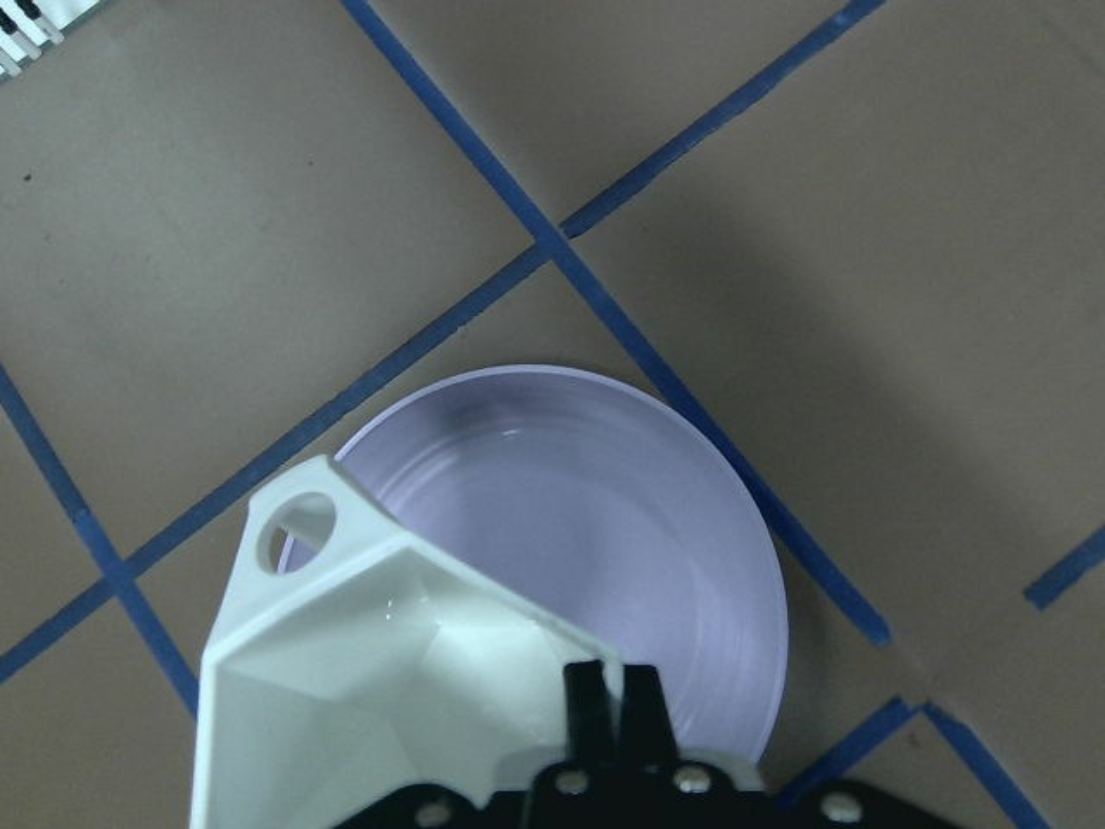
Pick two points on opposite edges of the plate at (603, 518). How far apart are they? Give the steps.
True size ≈ 17.3 cm
Edge pixels: (434, 384), (786, 662)
Apparent size = sqrt((786 - 434)^2 + (662 - 384)^2) = 449 px
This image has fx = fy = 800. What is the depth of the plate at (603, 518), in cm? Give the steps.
Depth = focal length * true size / apparent size = 800 * 17.3 / 449 = 30.8 cm
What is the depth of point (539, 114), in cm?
36.6
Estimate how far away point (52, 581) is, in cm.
34.8
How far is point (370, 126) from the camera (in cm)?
37.1
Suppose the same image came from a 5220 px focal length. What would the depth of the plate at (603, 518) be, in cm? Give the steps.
Depth = focal length * true size / apparent size = 5220 * 17.3 / 449 = 201.1 cm
